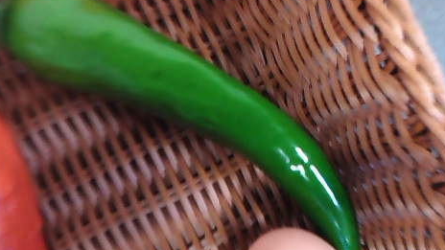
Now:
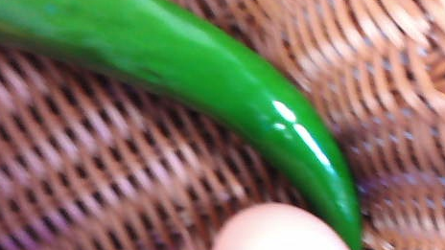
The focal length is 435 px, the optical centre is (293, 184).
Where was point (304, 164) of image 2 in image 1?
[315, 196]
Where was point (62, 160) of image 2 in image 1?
[126, 185]
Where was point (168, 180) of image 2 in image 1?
[204, 206]
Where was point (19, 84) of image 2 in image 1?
[99, 125]
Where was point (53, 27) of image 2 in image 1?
[140, 86]
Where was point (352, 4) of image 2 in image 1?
[356, 80]
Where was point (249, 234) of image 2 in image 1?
[270, 248]
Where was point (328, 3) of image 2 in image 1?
[338, 78]
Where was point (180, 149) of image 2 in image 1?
[216, 182]
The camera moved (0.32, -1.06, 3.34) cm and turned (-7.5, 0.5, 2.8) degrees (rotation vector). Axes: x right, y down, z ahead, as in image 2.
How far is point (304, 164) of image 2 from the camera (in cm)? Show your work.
In image 1: (315, 196)
Lens distortion: small
Without the rotation = (315, 196) rotated by (7.5, -0.5, -2.8) degrees = (310, 138)
Parallax in y = 138 − 164 = -26 px
Pixels from centre = 138 − 184 = -46 px
Depth = (focal length × move down − pixels from centre × move ahead) / parallax = (435 × (-1.06) − (-46) × 3.34) / (-26) = (-461.1 − (-153.64)) / (-26) = -307.46 / (-26) = 11.8 cm
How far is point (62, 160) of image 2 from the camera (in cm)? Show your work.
In image 1: (126, 185)
Lens distortion: small
Without the rotation = (126, 185) rotated by (7.5, -0.5, -2.8) degrees = (119, 136)
Parallax in x = 119 − 62 = 57 px
Pixels from centre = 119 − 293 = -174 px
Depth = (focal length × move right − pixels from centre × move ahead) / parallax = (435 × 0.32 − (-174) × 3.34) / 57 = (139.2 − (-581.16)) / 57 = 720.36 / 57 = 12.6 cm
